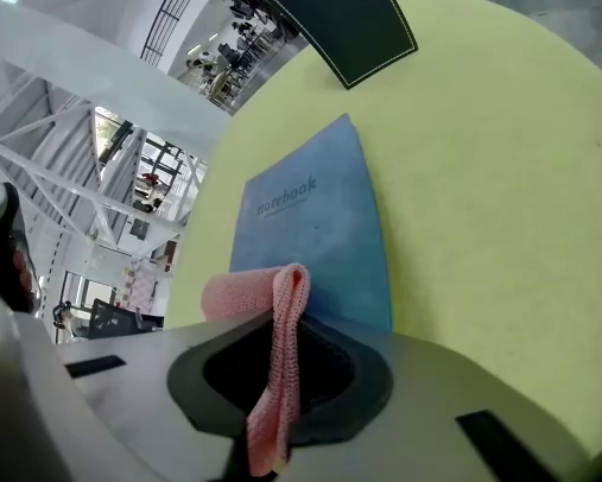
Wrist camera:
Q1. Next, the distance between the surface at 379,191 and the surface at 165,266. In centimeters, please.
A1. I'd say 399 cm.

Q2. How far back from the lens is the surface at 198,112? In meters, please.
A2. Looks like 0.72 m.

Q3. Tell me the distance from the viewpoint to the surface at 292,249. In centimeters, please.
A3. Maybe 13 cm.

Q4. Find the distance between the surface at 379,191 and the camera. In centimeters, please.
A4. 11 cm from the camera.

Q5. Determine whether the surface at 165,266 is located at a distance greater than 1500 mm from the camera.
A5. yes

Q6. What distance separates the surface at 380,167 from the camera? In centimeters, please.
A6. Roughly 11 cm.

